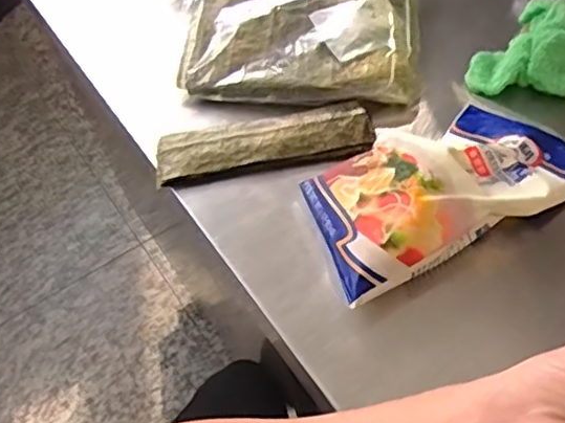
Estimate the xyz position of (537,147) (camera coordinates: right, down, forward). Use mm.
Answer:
(219, -55, 540)

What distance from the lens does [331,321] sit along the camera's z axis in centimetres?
48.5

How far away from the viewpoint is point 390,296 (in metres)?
0.494

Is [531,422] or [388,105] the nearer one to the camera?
[531,422]

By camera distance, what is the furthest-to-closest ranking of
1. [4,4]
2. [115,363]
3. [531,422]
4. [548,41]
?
[4,4]
[115,363]
[548,41]
[531,422]

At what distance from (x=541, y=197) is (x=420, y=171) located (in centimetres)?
9.9

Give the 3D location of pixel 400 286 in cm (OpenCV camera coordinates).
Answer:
(9.2, 5.8, 49.3)

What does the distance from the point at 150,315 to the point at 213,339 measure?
172mm

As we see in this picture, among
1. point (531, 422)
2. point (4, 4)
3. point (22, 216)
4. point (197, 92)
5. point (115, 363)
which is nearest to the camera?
point (531, 422)

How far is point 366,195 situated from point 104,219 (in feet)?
4.296

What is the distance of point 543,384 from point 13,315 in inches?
59.84

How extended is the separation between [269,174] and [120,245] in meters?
1.112

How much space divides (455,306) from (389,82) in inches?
8.92

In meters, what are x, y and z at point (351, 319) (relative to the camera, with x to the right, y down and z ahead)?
(0.053, 0.083, 0.487)

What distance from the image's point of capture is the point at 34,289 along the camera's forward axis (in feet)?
5.223

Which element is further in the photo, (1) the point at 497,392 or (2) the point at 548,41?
(2) the point at 548,41

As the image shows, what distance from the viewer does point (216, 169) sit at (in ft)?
1.908

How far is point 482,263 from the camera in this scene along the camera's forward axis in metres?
0.495

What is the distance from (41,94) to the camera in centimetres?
206.2

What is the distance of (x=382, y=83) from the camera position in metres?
0.593

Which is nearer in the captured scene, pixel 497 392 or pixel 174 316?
pixel 497 392

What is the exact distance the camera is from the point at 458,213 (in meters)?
0.473

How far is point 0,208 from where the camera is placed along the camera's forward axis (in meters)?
1.776
